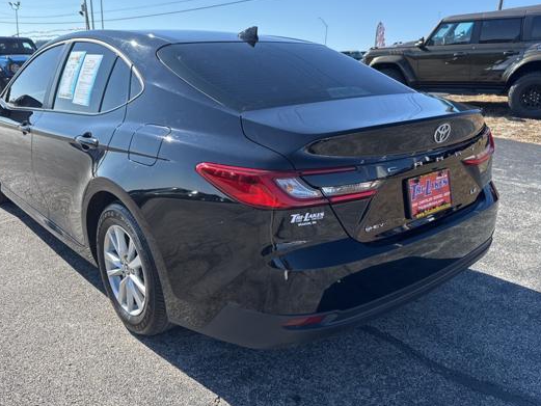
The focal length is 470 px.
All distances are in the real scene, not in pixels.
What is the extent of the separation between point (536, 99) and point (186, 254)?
10.3 metres

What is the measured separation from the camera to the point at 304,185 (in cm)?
180

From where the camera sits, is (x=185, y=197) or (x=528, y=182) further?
(x=528, y=182)

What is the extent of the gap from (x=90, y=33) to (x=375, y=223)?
7.46 ft

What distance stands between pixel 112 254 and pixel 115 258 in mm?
42

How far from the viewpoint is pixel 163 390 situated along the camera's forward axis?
223 cm

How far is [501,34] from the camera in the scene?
34.7 feet

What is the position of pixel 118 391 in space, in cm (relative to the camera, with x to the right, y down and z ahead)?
(-72, 90, 221)

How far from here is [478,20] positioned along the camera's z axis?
1078cm

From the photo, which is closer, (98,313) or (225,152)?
(225,152)

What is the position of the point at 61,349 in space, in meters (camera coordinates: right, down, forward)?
(-1.13, 0.79, 2.51)

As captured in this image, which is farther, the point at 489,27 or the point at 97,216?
the point at 489,27

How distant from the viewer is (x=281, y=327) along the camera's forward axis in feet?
6.21

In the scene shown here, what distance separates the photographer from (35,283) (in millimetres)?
3208

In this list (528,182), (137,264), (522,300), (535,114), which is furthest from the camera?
(535,114)

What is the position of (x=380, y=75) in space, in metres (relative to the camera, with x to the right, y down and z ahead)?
(0.73, -0.85, 3.18)

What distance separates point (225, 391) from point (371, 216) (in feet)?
3.56

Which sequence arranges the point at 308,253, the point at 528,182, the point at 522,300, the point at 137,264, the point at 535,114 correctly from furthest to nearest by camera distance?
the point at 535,114 > the point at 528,182 > the point at 522,300 > the point at 137,264 > the point at 308,253

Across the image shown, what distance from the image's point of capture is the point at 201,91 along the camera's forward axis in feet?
7.44

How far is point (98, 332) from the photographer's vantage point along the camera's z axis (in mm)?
2676

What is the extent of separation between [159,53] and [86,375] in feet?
5.63

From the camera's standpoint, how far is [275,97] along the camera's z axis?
7.74 feet

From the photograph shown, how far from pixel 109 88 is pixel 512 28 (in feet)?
34.0
